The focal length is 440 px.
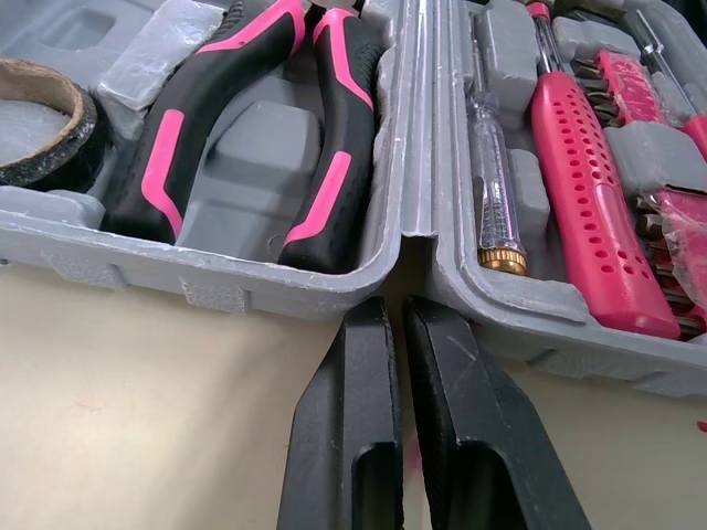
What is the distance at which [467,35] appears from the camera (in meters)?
0.15

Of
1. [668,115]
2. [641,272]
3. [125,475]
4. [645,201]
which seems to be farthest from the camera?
[668,115]

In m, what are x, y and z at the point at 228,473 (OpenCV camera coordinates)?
(-0.023, 0.036, 0.076)

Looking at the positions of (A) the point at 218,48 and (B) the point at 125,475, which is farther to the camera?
(A) the point at 218,48

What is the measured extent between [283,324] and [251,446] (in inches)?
0.97

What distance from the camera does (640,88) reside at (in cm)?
15.3

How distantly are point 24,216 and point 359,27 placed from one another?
0.350 feet

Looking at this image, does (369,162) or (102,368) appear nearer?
(102,368)

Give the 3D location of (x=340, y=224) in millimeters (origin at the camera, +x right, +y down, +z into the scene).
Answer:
(-3, -9, 90)

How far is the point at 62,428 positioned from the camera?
7.5 cm

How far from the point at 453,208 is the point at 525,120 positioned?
0.07 meters

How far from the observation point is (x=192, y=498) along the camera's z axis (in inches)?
2.87

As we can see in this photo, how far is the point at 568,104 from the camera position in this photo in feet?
0.44

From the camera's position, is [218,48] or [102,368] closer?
[102,368]

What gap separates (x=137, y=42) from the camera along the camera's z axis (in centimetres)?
11.4

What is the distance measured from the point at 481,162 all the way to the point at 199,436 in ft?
0.30

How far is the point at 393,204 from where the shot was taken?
0.09 m

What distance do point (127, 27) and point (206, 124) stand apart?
56 millimetres

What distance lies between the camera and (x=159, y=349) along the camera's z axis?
8.4 cm

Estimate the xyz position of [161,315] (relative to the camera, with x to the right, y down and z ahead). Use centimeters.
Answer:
(-4.0, 1.0, 8.7)

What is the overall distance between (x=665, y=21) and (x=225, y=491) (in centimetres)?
25.3

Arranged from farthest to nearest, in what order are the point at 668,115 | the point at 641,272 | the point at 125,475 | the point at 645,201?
the point at 668,115 → the point at 645,201 → the point at 641,272 → the point at 125,475

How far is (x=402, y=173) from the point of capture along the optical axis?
99 mm
